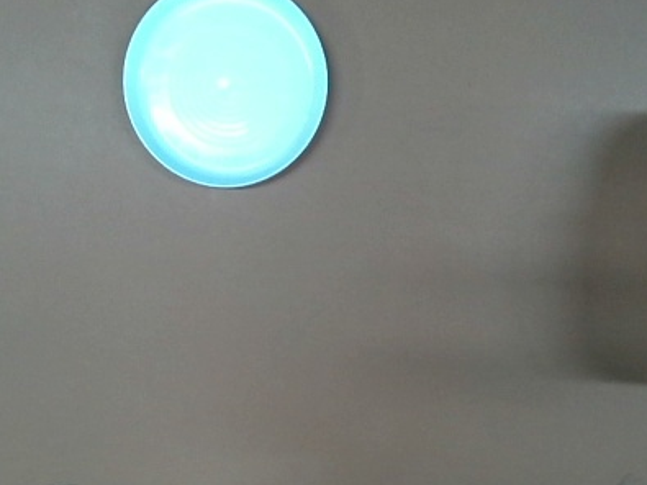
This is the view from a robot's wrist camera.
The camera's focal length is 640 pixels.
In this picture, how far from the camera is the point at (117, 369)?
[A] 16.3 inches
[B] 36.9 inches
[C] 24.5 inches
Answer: C
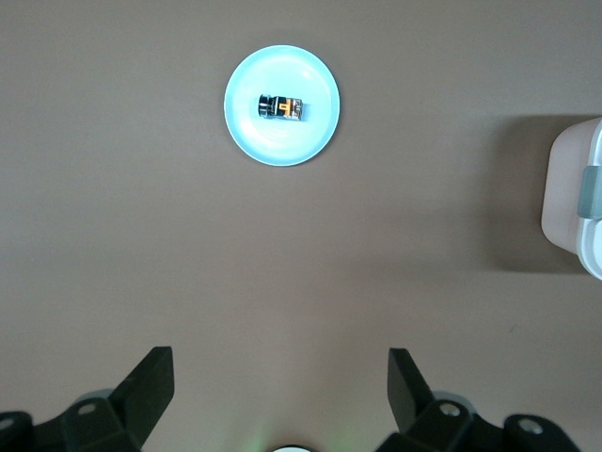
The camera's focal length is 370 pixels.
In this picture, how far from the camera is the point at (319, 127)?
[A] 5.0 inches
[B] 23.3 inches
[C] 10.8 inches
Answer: B
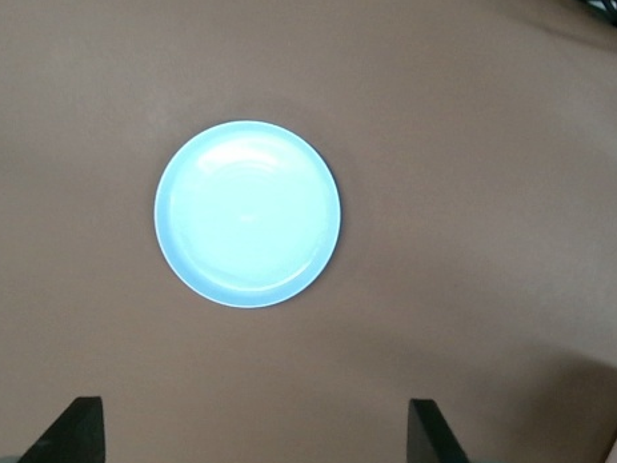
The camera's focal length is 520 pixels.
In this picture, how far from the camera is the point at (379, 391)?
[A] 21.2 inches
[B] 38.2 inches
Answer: A
